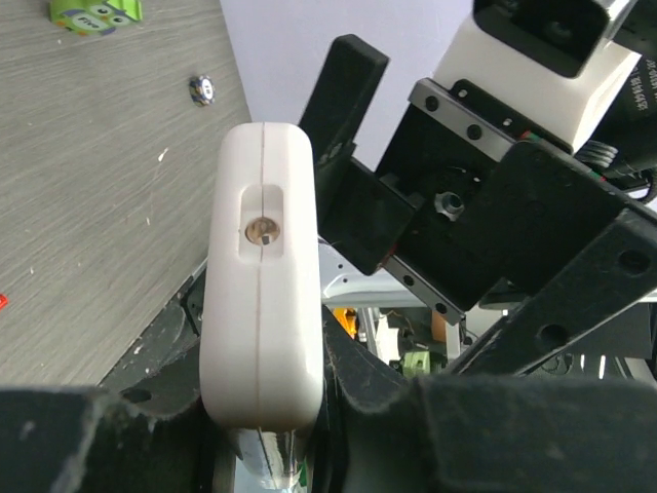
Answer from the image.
**Is pixel (x=264, y=222) nearer the camera than pixel (x=183, y=227), or is it the reverse?**
pixel (x=264, y=222)

**Work out how far pixel (x=477, y=182) is from pixel (x=115, y=141).**
around 15.4 inches

**Which is closer: pixel (x=477, y=182), pixel (x=90, y=103)?**
pixel (x=477, y=182)

**Of pixel (x=169, y=126) and pixel (x=115, y=141), which is a longer way from the camera?**
pixel (x=169, y=126)

**In this picture, how far from the camera is pixel (x=564, y=113)?**
around 6.2 inches

